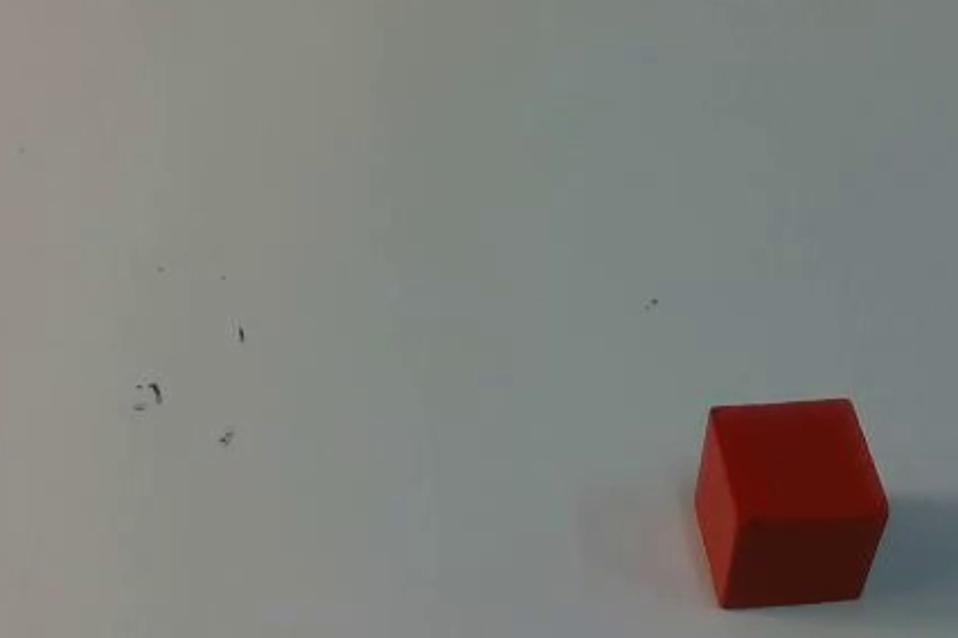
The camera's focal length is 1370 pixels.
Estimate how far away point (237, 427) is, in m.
0.520
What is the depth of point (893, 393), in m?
0.543
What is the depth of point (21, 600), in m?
0.465
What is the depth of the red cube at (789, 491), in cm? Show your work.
True size ≈ 6.8 cm
Opposite edges: (784, 402), (797, 602)
Size in the image = sqrt((797 - 784)^2 + (602 - 402)^2) = 200 px
Distance from the camera = focal length * true size / size in the image = 1370 * 6.8 / 200 = 46.6 cm
